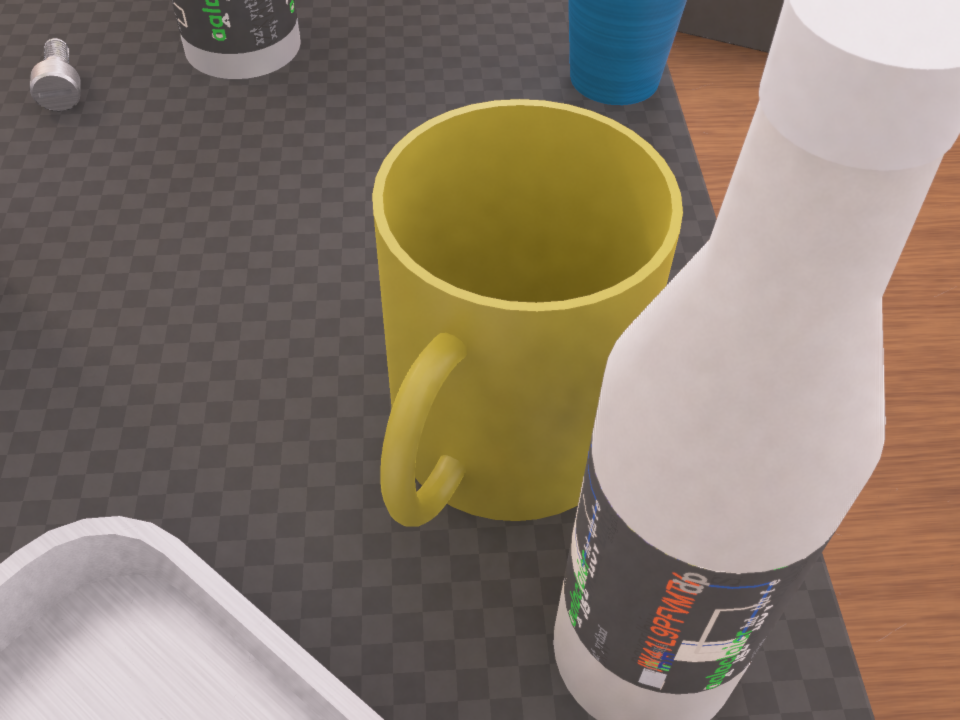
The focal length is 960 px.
**Verify: the bottle @ (757, 368) has smaller depth from the camera than point (704, 229). Reply YES or NO.**
YES

**Quick one: depth of point (953, 447) (centimetres)?**
134.0

**Camera-to-bolt @ (55, 79) range (centimetres)?**
46.6

**If I drew a straight line from the bolt @ (55, 79) to the bottle @ (757, 368), how long would it be (centimetres)?**
41.3

**50cm: is the mug @ (516, 240) farther than that from the camera? Reply YES or NO.**
NO

**For point (521, 142) and point (643, 597), which is farther from the camera?**
point (521, 142)

**Would you say point (362, 254) is behind point (835, 404), depth-wise, from the camera's view? Reply YES or NO.**
YES

**how far away is point (302, 680) from the camera in this shot
In centimetres, please.**
27.7

